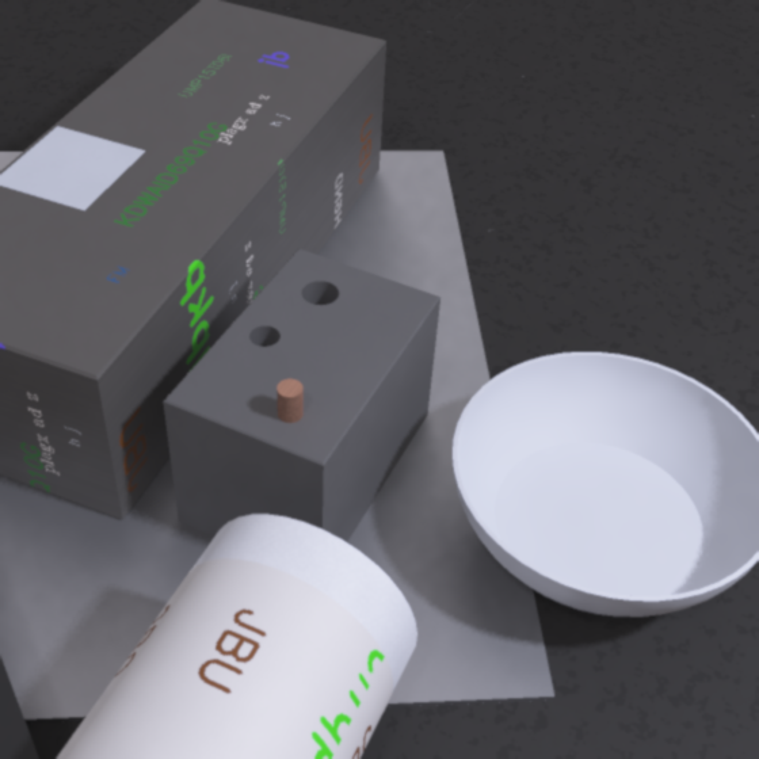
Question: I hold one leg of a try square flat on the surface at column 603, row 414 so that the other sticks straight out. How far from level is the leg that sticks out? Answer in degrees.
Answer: 36

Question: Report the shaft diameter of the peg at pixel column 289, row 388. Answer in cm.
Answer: 0.7

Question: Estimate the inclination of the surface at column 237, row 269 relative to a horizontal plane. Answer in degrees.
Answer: 90

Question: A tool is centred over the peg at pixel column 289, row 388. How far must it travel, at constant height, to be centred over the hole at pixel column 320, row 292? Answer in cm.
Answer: 5.2

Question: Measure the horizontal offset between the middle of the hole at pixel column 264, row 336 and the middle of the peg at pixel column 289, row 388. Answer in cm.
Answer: 3.2

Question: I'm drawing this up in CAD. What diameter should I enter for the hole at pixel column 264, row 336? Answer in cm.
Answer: 0.9

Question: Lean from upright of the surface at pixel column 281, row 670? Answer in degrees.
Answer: 70

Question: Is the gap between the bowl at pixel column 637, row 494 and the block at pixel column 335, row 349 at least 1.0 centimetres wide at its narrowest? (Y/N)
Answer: Y.

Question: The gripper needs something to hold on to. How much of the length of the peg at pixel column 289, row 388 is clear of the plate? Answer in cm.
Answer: 1.0

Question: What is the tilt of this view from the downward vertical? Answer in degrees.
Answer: 46

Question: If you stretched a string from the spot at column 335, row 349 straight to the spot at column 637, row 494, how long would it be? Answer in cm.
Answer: 10.7

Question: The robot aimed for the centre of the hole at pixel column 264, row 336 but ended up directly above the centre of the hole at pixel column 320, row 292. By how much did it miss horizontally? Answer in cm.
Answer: 2.5

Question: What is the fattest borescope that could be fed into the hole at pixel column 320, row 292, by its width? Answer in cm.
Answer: 1.1

